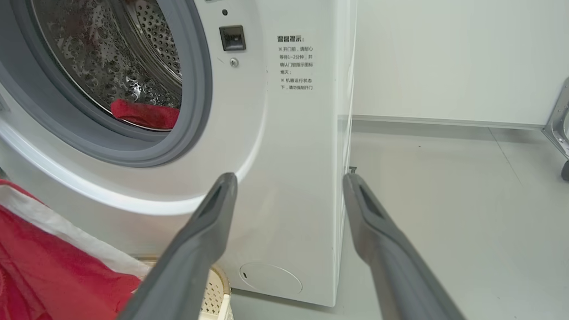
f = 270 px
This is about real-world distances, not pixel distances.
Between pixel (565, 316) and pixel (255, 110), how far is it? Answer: Estimated: 603 mm.
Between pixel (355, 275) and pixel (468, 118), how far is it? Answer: Estimated: 599 mm.
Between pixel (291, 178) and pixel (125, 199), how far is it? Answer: Estimated: 281 mm.
